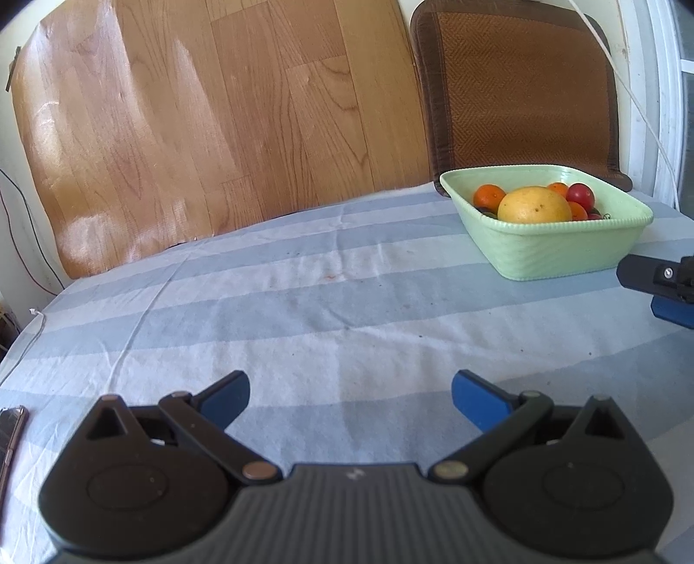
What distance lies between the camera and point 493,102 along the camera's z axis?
1.253 ft

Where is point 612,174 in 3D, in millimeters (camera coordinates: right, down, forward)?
(468, -227, 417)

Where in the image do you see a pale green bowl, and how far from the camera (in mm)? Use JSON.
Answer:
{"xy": [555, 254], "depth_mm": 200}

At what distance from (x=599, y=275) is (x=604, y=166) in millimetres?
407

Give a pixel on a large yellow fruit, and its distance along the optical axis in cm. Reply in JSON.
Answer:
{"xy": [535, 205], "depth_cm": 20.4}

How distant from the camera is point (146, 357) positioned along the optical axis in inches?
9.20

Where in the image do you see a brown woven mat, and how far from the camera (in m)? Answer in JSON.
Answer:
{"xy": [521, 87], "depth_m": 0.363}

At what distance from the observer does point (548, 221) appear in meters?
0.199

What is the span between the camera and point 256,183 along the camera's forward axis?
45.9 cm

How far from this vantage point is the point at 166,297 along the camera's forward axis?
0.316m

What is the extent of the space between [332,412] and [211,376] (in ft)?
0.317

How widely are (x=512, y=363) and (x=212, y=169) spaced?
18.88 inches

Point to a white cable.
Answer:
(627, 88)

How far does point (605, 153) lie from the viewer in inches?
16.32

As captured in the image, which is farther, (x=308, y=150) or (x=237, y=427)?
(x=308, y=150)

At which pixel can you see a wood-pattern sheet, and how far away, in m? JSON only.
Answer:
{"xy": [208, 122], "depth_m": 0.399}

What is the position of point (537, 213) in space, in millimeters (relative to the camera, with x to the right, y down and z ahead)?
(132, -62, 203)

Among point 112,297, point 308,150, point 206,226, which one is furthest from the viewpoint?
point 206,226

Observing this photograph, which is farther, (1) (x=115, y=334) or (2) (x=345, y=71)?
(2) (x=345, y=71)

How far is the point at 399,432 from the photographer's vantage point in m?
0.150

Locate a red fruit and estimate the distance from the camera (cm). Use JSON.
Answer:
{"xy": [581, 195], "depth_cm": 22.9}

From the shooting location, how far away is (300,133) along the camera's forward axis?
0.424m
